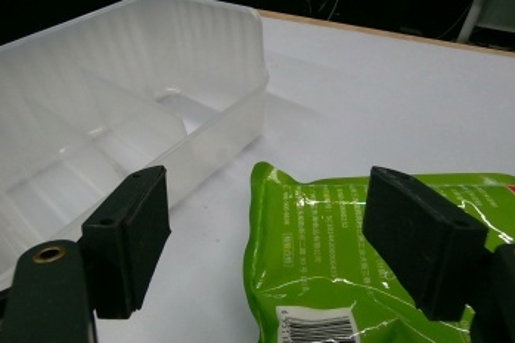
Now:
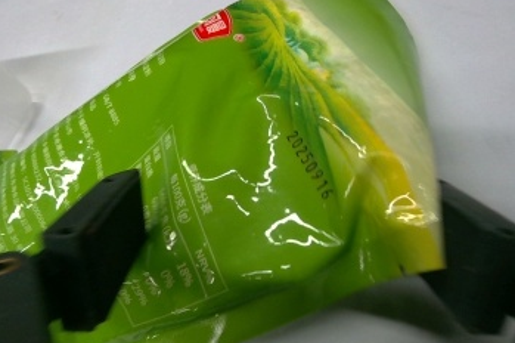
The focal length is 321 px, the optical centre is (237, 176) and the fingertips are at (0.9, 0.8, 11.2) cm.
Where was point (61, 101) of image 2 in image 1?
[283, 142]
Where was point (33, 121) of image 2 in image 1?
[251, 144]
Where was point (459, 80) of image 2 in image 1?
out of view
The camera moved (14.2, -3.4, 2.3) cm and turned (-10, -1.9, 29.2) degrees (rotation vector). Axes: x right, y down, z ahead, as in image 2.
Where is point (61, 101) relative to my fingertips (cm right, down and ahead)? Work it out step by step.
Match in image 1: (283, 142)
Lens distortion: small
Without the rotation = (283, 142) rotated by (10, 1.9, -29.2) degrees = (258, 64)
Disparity in x = 258 - 61 = 197 px
Pixels from centre = 258 - 237 = 21 px
Depth = (focal length * move right - pixels from centre * move ahead) / disparity = (321 * 14.2 - 21 * 2.3) / 197 = (4558.2 - 48.3) / 197 = 4509.9 / 197 = 22.9 cm
Right of the camera ~ -12.7 cm
Down from the camera ~ -5.4 cm
From the fingertips = (right, down, depth) - fingertips = (-12.7, -5.4, 22.9) - (0.9, 0.8, 11.2) = (-13.6, -6.2, 11.7) cm
Between the fingers? no
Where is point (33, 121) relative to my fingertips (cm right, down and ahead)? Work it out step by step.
Match in image 1: (251, 144)
Lens distortion: small
Without the rotation = (251, 144) rotated by (10, 1.9, -29.2) degrees = (230, 83)
Disparity in x = 230 - 33 = 197 px
Pixels from centre = 230 - 237 = -7 px
Depth = (focal length * move right - pixels from centre * move ahead) / disparity = (321 * 14.2 - (-7) * 2.3) / 197 = (4558.2 - (-16.1)) / 197 = 4574.3 / 197 = 23.2 cm
Right of the camera ~ -14.9 cm
Down from the camera ~ -4.0 cm
From the fingertips = (right, down, depth) - fingertips = (-14.9, -4.0, 23.2) - (0.9, 0.8, 11.2) = (-15.8, -4.8, 12.0) cm
Between the fingers? no
